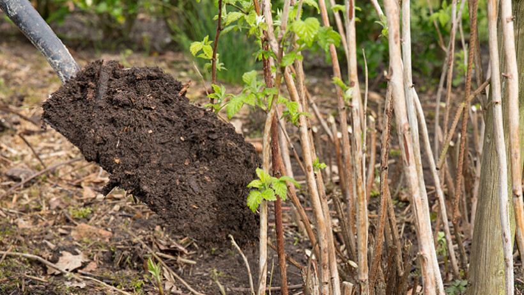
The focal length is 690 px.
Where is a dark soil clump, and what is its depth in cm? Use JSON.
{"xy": [159, 148], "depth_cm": 87.7}
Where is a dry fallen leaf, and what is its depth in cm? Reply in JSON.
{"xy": [90, 233], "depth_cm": 122.5}
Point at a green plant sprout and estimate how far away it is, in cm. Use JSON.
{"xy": [268, 189], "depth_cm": 78.9}
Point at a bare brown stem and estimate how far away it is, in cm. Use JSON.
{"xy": [383, 189], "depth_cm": 84.2}
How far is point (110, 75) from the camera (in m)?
0.927
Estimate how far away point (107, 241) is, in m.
1.197
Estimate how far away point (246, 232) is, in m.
0.885
